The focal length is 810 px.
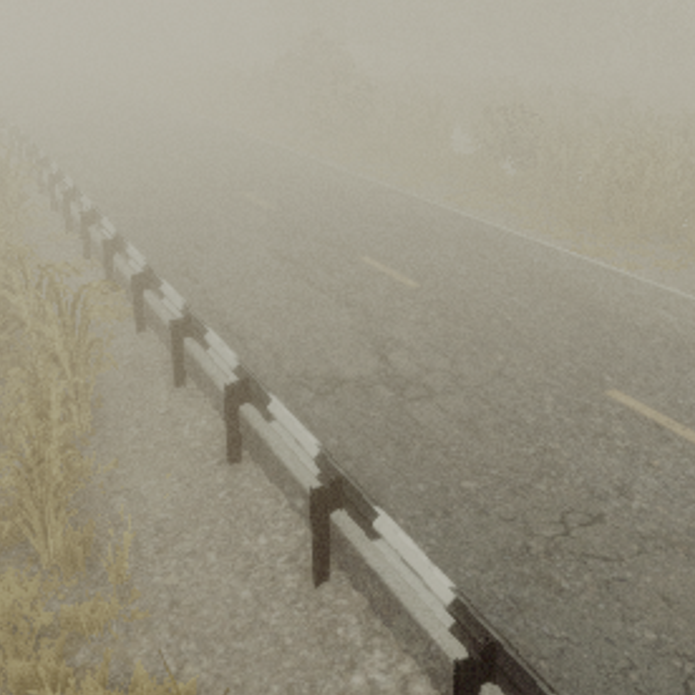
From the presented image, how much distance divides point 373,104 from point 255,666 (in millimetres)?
23634

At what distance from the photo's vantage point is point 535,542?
23.1 ft

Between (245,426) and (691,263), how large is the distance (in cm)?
934

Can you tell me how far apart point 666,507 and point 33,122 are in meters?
29.1

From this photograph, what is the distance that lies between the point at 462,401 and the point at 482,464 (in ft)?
4.05

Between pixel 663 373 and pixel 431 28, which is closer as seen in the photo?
pixel 663 373

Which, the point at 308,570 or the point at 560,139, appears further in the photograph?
the point at 560,139

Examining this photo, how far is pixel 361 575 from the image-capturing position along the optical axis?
6.95m

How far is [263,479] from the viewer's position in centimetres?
834

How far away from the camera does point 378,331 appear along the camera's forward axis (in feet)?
36.3

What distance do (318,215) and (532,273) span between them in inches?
209

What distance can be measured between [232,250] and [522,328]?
5939mm

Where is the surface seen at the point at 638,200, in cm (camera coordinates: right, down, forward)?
(592, -304, 1582)

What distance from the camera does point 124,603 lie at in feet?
22.6

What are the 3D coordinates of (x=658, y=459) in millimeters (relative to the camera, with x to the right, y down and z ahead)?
(3049, 1033, 8011)

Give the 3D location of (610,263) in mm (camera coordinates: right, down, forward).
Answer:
(4788, -1592, 14336)

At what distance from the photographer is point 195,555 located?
740 centimetres

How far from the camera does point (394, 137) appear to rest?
25.6 meters

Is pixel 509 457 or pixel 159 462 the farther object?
pixel 159 462

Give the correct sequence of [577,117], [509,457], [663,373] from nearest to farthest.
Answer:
[509,457] < [663,373] < [577,117]

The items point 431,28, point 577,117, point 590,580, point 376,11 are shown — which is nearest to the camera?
point 590,580
